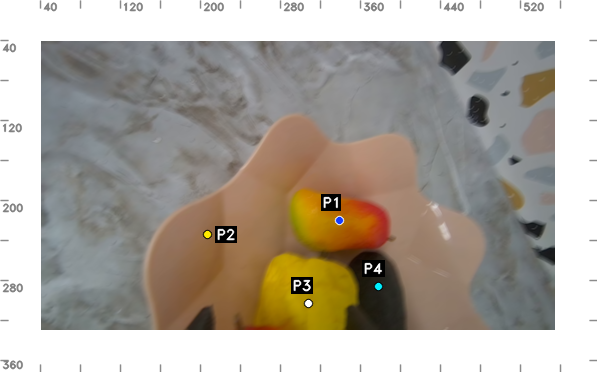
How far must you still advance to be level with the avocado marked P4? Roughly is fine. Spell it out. five centimetres
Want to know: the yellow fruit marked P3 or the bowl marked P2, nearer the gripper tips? the yellow fruit
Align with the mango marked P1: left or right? right
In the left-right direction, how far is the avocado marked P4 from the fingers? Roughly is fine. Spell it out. right: seven centimetres
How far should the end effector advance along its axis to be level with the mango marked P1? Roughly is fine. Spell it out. seven centimetres
